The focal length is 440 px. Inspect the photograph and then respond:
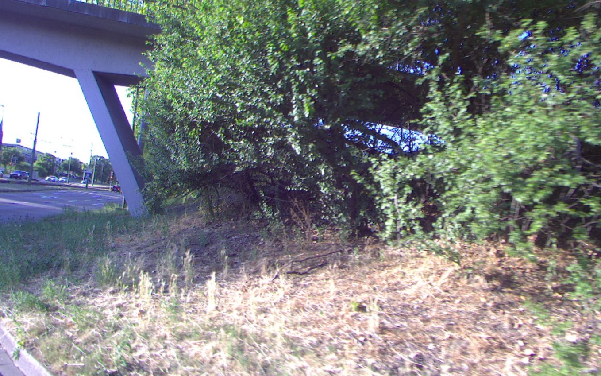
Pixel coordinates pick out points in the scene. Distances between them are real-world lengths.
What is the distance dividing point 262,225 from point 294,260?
3178 millimetres

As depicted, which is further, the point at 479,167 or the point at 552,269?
the point at 552,269

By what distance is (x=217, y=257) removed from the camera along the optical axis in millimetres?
6773

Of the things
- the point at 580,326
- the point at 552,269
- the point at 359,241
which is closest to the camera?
the point at 580,326

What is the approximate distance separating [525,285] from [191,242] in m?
5.52

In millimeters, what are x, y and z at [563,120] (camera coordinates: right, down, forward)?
(1848, -452, 3053)

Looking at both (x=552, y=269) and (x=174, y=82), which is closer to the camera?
(x=552, y=269)

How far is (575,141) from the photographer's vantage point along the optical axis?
308cm

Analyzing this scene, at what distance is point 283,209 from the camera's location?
8871 millimetres

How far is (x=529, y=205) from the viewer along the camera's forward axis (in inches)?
114

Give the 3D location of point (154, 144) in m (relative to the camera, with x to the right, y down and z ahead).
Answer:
(-3.29, -0.93, 10.00)

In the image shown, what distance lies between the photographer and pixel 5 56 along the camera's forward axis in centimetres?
1378

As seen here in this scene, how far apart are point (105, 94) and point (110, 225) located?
210 inches

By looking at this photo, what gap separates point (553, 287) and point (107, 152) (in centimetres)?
1192

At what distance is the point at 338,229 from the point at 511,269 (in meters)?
2.91

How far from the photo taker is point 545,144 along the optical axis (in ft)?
9.60

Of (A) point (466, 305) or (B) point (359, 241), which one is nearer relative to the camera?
(A) point (466, 305)

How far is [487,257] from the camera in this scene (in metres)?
5.27

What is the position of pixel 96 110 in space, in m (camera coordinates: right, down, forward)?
(-5.91, -2.13, 12.93)

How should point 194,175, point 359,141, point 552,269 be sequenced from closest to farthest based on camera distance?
point 552,269, point 359,141, point 194,175

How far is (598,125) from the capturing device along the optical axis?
122 inches

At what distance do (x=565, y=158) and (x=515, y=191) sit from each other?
16.0 inches

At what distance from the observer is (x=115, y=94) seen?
46.4 ft
